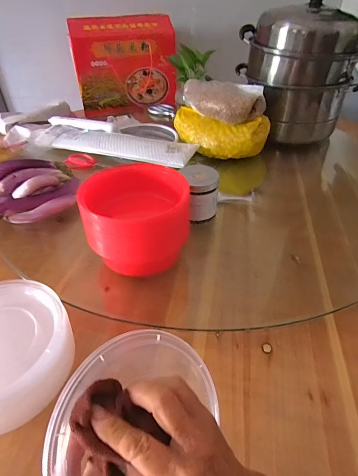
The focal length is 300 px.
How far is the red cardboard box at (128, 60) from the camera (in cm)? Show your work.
Endpoints: (70, 51), (175, 51)
Real size: about 40.6 cm
Size in pixels = 175 - 70 = 105 px
Distance from the camera = focal length * real size / size in pixels = 300 * 40.6 / 105 = 116.0 cm
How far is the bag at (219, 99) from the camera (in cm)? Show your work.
Endpoints: (183, 96), (265, 108)
Real size: about 21.9 cm
Size in pixels = sqrt((265 - 183)^2 + (108 - 96)^2) = 83 px
Distance from the camera = focal length * real size / size in pixels = 300 * 21.9 / 83 = 79.2 cm
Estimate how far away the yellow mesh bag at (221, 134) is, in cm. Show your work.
Endpoints: (173, 123), (269, 134)
Real size: about 26.4 cm
Size in pixels = sqrt((269 - 173)^2 + (134 - 123)^2) = 97 px
Distance from the camera = focal length * real size / size in pixels = 300 * 26.4 / 97 = 81.6 cm
